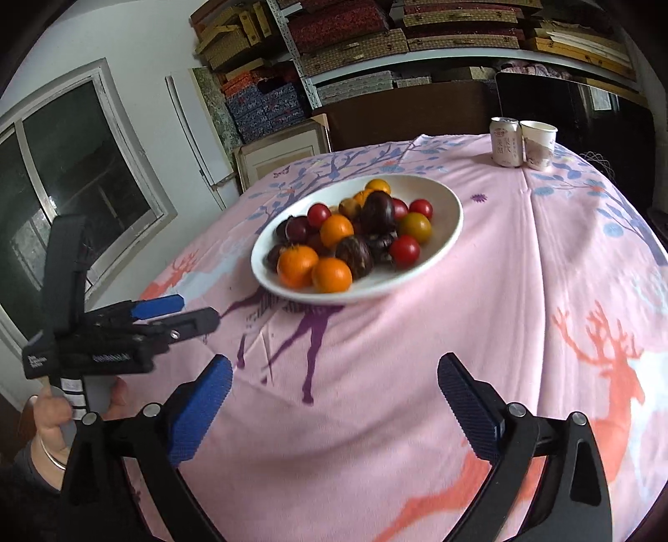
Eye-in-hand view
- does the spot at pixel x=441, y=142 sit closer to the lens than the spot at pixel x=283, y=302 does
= No
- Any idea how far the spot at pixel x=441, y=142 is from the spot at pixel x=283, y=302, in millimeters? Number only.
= 539
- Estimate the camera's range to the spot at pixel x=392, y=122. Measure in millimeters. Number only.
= 1044
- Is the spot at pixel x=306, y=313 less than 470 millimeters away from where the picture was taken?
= Yes
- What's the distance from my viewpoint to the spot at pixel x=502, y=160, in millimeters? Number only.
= 361
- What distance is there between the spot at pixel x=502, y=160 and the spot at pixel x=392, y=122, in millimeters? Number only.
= 879
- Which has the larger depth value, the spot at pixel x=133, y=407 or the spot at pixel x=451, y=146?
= spot at pixel x=451, y=146
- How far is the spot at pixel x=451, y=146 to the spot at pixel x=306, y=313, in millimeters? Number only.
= 517
